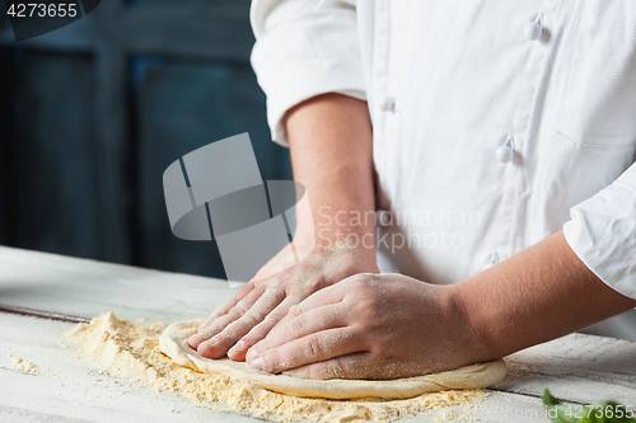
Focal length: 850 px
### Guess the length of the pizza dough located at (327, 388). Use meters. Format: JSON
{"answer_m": 0.270}

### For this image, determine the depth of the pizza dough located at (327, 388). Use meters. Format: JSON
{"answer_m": 0.657}

